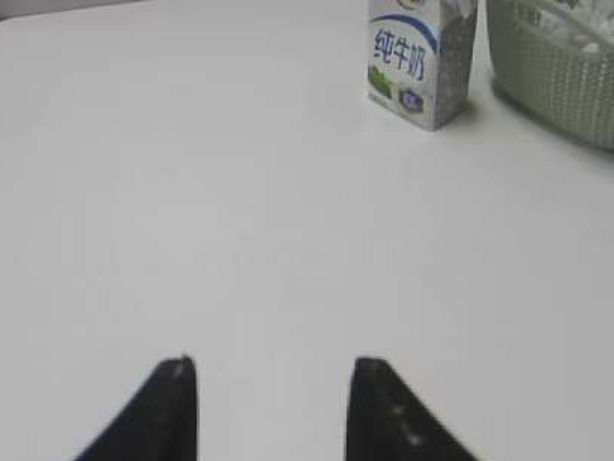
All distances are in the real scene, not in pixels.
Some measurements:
- spatial distance the spot at pixel [601, 296] to the spot at pixel [119, 8]: 48.9 cm.
- less depth (the spot at pixel [119, 8] vs the spot at pixel [601, 296]): The spot at pixel [601, 296].
- depth of the spot at pixel [110, 382]: 41.1 cm.
- the spot at pixel [254, 119] depth (from camera): 55.9 cm.
- depth to the spot at pixel [305, 244]: 47.1 cm.
- range to the spot at pixel [317, 293]: 44.5 cm.
- the spot at pixel [514, 150] observed depth: 51.8 cm.
- direct distance the spot at pixel [110, 382]–the spot at pixel [254, 119]: 23.6 cm.
